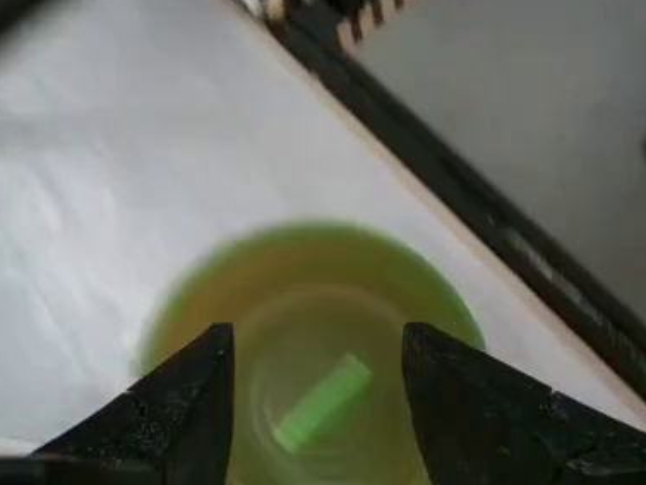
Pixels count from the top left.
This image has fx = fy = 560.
### What depth would a depth sensor at the camera report for point 206,369?
Point 206,369 sits 8.1 cm from the camera.

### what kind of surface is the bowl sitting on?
A whitish, slightly shiny flat surface

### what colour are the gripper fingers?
Black

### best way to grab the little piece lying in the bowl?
Grip across its narrow sides, gently

### please estimate depth for point 144,172
Seen from the camera, point 144,172 lies at a depth of 27.9 cm.

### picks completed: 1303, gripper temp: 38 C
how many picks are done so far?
1303 picks have been completed.

